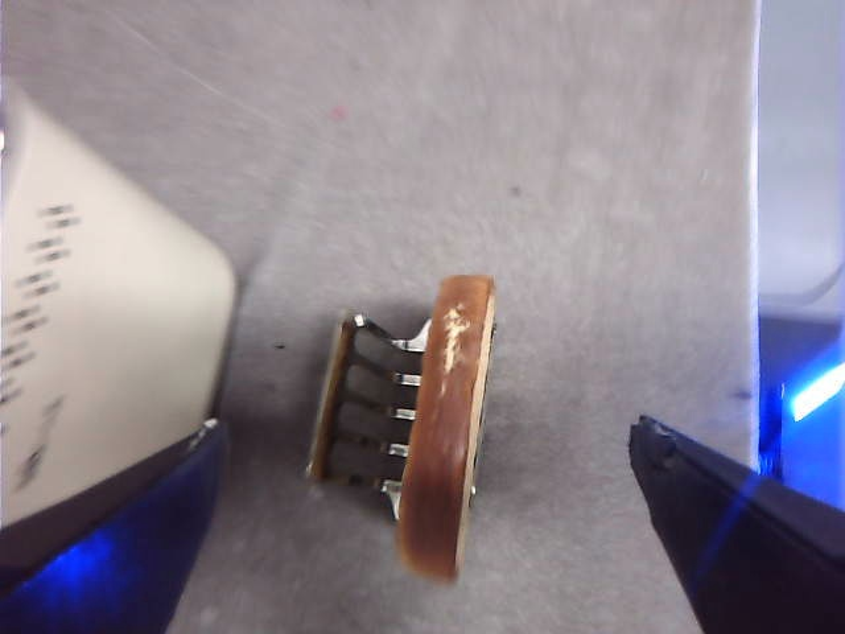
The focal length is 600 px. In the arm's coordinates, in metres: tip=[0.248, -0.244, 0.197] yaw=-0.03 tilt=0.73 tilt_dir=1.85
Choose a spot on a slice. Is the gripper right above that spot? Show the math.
Slice: at (448, 424)
Spot straight below the gripper: (531, 486)
Offset right in the image ≈ -0.008 m
Offset up in the image ≈ 0.011 m
Image right, in the arm's axes = (cos(yaw), sin(yaw)) = (cos(-0.03), sin(-0.03)) = (1.000, -0.030)
Image up, in the arm's axes = (-sin(yaw), cos(yaw)) = (0.030, 1.000)
Move = offset right * image right + offset up * image up = -0.008 * (1.000, -0.030) + 0.011 * (0.030, 1.000) = (-0.008, 0.011) m
Target = tip + move = (0.248, -0.244) + (-0.008, 0.011) = (0.240, -0.233) m
Distance to move = sqrt((-0.008)^2 + 0.011^2) = 0.014 m
Lined up (within 0.02 m)? 0.014 < 0.02, so yes
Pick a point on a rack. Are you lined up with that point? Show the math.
Rack: at (358, 410)
Spot straight below the gripper: (531, 486)
Offset right in the image ≈ -0.092 m
Offset up in the image ≈ 0.042 m
Image right, in the arm's axes = (cos(yaw), sin(yaw)) = (cos(-0.03), sin(-0.03)) = (1.000, -0.030)
Image up, in the arm's axes = (-sin(yaw), cos(yaw)) = (0.030, 1.000)
Move = offset right * image right + offset up * image up = -0.092 * (1.000, -0.030) + 0.042 * (0.030, 1.000) = (-0.091, 0.045) m
Target = tip + move = (0.248, -0.244) + (-0.091, 0.045) = (0.157, -0.199) m
Distance to move = sqrt((-0.091)^2 + 0.045^2) = 0.102 m
Lined up (within 0.02 m)? 0.102 >= 0.02, so no
